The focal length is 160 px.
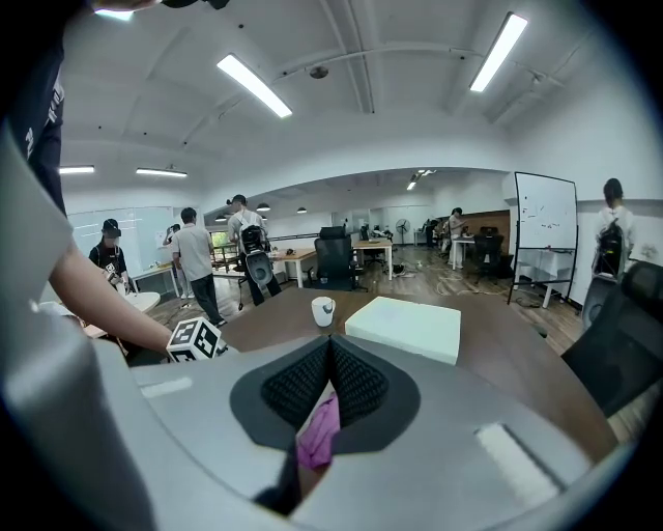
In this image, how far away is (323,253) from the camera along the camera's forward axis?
2.165 meters

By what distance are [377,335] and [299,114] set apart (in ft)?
13.200

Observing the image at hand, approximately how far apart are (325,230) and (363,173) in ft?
4.919

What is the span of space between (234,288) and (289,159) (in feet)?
10.588

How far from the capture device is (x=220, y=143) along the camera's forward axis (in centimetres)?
289.0

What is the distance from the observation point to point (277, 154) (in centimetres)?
302.7

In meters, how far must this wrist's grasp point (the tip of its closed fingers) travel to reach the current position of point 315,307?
0.462

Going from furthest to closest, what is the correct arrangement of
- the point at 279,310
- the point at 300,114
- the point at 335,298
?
the point at 300,114 → the point at 335,298 → the point at 279,310

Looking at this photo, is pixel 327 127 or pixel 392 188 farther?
pixel 392 188

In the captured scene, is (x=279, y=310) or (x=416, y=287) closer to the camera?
(x=279, y=310)

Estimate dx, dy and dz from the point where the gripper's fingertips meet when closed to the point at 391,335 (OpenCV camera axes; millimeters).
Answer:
(166, 153, 276)

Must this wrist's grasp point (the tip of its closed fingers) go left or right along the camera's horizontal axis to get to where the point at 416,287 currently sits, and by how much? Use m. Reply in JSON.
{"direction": "right", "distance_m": 1.488}

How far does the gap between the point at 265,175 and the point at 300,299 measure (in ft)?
11.615

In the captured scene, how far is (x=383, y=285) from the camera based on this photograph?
2.809 meters

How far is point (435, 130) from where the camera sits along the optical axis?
6.719 ft

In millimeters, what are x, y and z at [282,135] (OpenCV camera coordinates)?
(-1107, -2751, 2858)

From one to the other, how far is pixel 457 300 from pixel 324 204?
5266 mm

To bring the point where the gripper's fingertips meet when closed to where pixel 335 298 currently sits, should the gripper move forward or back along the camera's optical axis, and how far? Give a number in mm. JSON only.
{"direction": "forward", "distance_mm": 707}

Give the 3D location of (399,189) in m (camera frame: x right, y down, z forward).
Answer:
(2.326, -2.412, 4.904)

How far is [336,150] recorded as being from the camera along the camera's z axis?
105.86 inches

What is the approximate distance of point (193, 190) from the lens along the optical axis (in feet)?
12.209

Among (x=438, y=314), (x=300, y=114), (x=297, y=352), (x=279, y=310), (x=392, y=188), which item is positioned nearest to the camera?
(x=297, y=352)

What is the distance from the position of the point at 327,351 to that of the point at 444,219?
6.007 metres

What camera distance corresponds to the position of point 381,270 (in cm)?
378.0

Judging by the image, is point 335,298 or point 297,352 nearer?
point 297,352

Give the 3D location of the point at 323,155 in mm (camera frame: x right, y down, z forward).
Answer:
(-166, -2069, 2776)

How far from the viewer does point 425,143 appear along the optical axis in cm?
217.9
